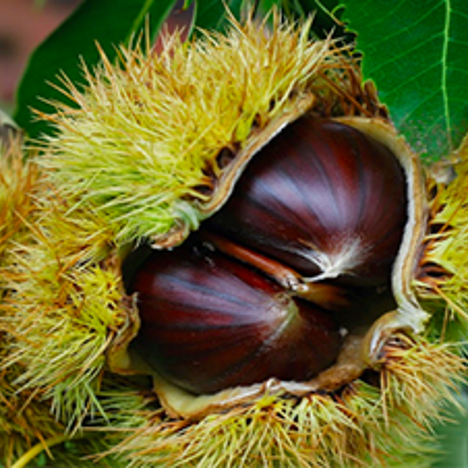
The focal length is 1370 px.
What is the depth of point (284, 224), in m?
0.18
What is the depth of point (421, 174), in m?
0.18
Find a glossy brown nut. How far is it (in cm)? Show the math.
Pixel: (226, 324)
Edges: (131, 288), (336, 355)
Span in pixels = √((336 − 131)² + (355 − 288)²) = 216 px
Real span ≈ 2.8 cm
Depth = focal length × real span / span in pixels = 1370 × 2.8 / 216 = 17.8 cm
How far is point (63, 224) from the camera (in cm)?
17.8
